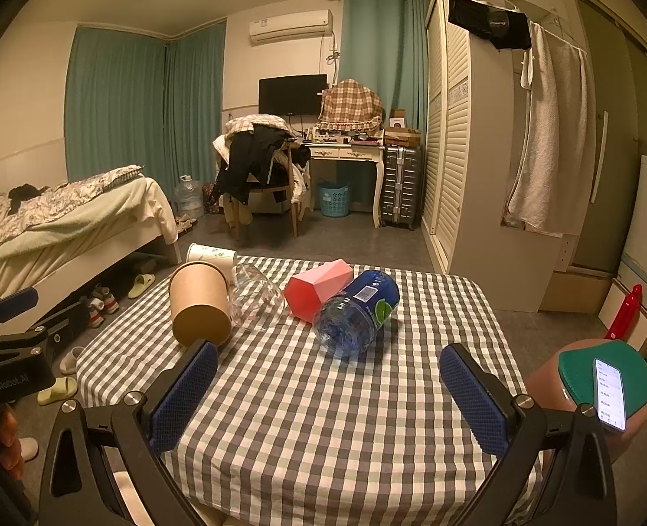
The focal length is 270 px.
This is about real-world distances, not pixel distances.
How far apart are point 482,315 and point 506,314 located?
108.4 centimetres

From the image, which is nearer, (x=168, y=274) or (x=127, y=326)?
(x=127, y=326)

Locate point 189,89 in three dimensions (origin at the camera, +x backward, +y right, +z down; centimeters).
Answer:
(-263.0, -176.1, -226.4)

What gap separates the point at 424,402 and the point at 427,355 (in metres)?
0.07

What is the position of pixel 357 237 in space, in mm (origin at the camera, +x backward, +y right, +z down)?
(-2096, 268, -199)

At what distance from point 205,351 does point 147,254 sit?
6.553ft

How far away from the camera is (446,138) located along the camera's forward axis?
154.5cm

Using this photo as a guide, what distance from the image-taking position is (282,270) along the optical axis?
49.3 centimetres

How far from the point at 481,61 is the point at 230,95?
2.78 metres

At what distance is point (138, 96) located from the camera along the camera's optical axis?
2.24 meters

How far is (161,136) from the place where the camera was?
286.7cm

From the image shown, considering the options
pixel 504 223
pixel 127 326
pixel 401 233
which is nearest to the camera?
pixel 127 326

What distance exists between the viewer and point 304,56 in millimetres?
2182

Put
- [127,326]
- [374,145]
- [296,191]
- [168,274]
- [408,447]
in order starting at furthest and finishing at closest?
[374,145] → [296,191] → [168,274] → [127,326] → [408,447]

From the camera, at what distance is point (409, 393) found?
24.1 cm

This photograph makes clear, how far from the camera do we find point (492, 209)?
99.1 cm

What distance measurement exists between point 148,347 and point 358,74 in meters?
2.78

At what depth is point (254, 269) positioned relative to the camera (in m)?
0.38

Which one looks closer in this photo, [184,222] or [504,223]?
[504,223]

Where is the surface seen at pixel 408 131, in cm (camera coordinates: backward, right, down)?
(-191.3, 68.8, -107.6)

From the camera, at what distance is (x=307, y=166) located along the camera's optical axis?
2057mm

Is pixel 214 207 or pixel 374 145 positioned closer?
pixel 374 145

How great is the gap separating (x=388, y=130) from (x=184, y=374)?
2347 millimetres
